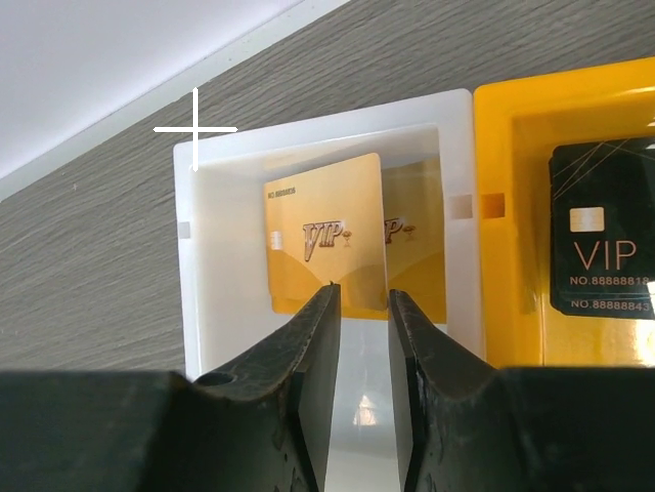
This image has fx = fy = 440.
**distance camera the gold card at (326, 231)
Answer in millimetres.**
approx. 166 mm

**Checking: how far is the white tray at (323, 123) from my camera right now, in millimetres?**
approx. 155 mm

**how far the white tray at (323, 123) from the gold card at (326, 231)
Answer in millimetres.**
approx. 39 mm

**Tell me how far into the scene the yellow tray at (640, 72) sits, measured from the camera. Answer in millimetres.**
approx. 105 mm

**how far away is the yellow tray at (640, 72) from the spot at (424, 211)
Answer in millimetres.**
approx. 87 mm

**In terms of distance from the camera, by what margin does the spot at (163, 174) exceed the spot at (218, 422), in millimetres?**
approx. 258 mm

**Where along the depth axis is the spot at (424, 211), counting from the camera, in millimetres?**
approx. 176 mm

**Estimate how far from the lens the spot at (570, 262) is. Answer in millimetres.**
approx. 152 mm

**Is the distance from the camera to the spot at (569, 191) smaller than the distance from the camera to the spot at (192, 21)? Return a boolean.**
true

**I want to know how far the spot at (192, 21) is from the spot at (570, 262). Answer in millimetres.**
approx. 230 mm

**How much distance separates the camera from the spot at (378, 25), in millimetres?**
approx. 225 mm

